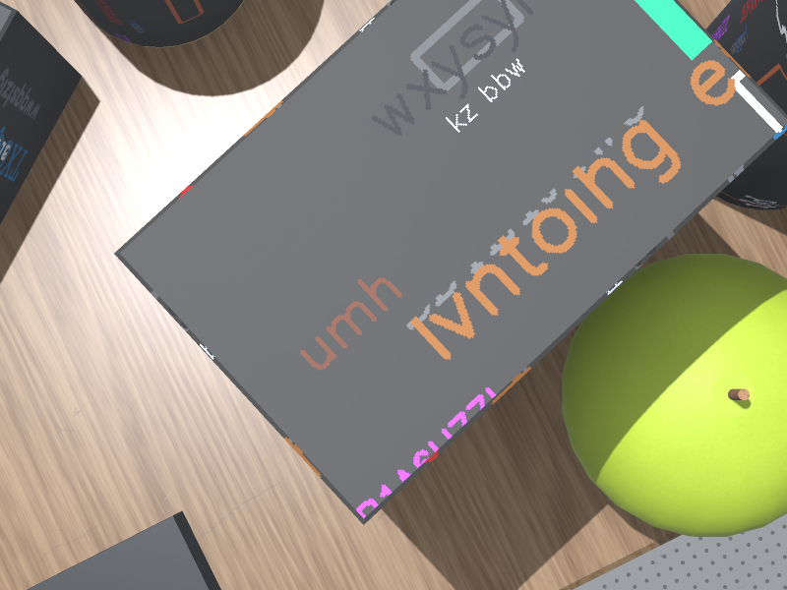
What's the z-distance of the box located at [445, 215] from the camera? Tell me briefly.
0.242 m or so.
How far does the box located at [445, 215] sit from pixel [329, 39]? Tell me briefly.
Looks like 0.172 m.
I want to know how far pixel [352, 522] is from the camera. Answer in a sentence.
I'd estimate 0.394 m.
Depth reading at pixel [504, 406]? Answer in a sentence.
It's about 0.396 m away.
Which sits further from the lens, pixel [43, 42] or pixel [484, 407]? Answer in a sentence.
Pixel [43, 42] sits farther back.
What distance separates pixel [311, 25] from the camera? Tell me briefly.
0.403 m from the camera.
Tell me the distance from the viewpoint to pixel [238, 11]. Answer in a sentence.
Pixel [238, 11] sits about 0.403 m away.
